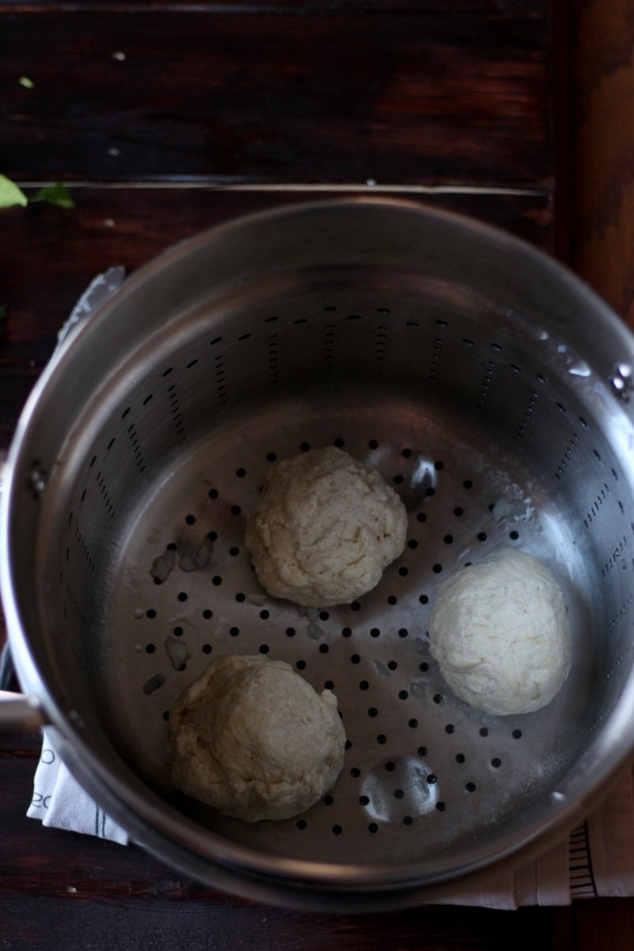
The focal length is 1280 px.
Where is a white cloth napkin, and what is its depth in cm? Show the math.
Position in the image: (67, 800)
Edge pixels: (37, 765), (122, 845)
Apparent size = sqrt((122 - 37)^2 + (845 - 765)^2) = 117 px
True size: about 5.5 cm
Distance = focal length * true size / apparent size = 1280 * 5.5 / 117 = 60.2 cm
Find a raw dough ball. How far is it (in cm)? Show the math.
Position in the image: (255, 740)
Edge pixels: (171, 713), (342, 765)
Apparent size = sqrt((342 - 171)^2 + (765 - 713)^2) = 179 px
True size: about 8.2 cm
Distance = focal length * true size / apparent size = 1280 * 8.2 / 179 = 58.6 cm
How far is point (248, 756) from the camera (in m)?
0.583
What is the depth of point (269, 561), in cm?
62.0
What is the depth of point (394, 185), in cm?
66.2
